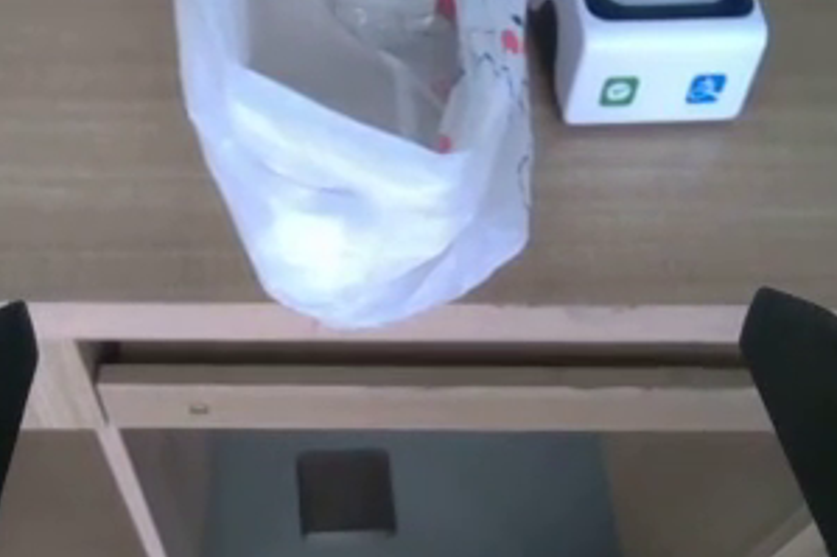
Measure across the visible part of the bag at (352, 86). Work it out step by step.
Physical span ≈ 13.0 cm
Edge pixels: (183, 86), (527, 86)
Apparent span = 527 − 183 = 344 px
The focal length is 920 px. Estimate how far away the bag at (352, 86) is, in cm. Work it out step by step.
Distance from the camera = focal length × physical span ÷ apparent span = 920 × 13.0 ÷ 344 = 34.8 cm
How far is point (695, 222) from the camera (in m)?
0.448
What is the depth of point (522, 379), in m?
0.503
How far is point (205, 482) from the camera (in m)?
1.088
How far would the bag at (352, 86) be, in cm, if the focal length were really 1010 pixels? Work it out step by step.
Distance from the camera = focal length × physical span ÷ apparent span = 1010 × 13.0 ÷ 344 = 38.2 cm
